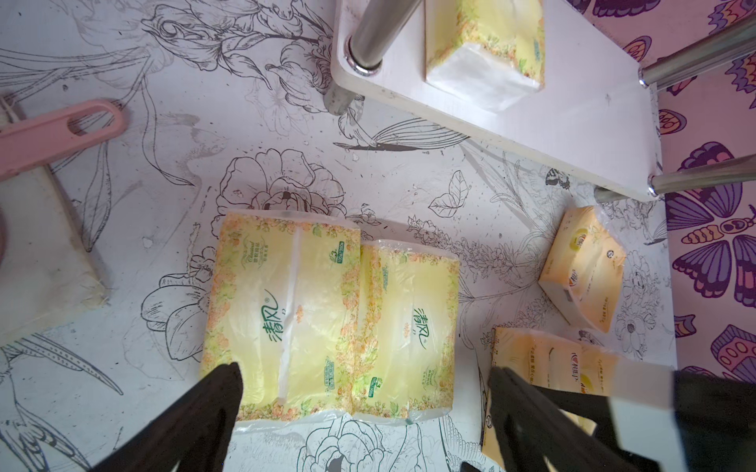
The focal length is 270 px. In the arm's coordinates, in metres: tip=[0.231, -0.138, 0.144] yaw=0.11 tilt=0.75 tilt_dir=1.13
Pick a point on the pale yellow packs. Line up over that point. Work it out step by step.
Pale yellow packs: pixel (282, 311)
Spot straight below the gripper: (305, 332)
Error right in the image ≈ -0.016 m
Error up in the image ≈ 0.014 m
Image right, in the arm's axes = (cos(yaw), sin(yaw)) = (cos(0.11), sin(0.11)) = (0.994, 0.110)
Image up, in the arm's axes = (-sin(yaw), cos(yaw)) = (-0.110, 0.994)
Move = error right * image right + error up * image up = -0.016 * (0.994, 0.110) + 0.014 * (-0.110, 0.994) = (-0.017, 0.012) m
New position = tip + move = (0.231, -0.138) + (-0.017, 0.012) = (0.214, -0.126) m
Length of the move = sqrt((-0.017)^2 + 0.012^2) = 0.021 m
Lined up before moving (within 0.02 m)? 0.021 >= 0.02, so no
